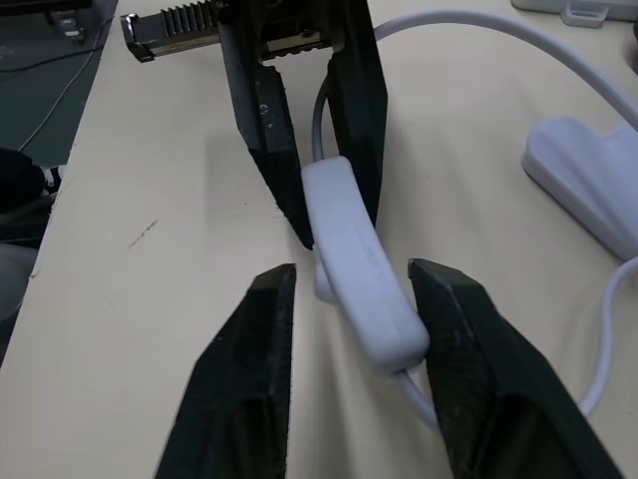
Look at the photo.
[INFO] the spot at x=55, y=294 camera distance (centimeters): 16
[INFO] the spot at x=319, y=289 / the spot at x=342, y=200 distance (centimeters): 2
[INFO] farther one between the spot at x=105, y=73 and the spot at x=210, y=21: spot at x=105, y=73
[INFO] distance the spot at x=157, y=252 to the spot at x=55, y=294 (centimeters): 4
[INFO] the spot at x=157, y=252 range from camera (centimeters): 16
[INFO] the spot at x=319, y=289 z distance from camera (centimeters): 10
[INFO] the spot at x=254, y=138 → the spot at x=105, y=73 length (centimeters): 16
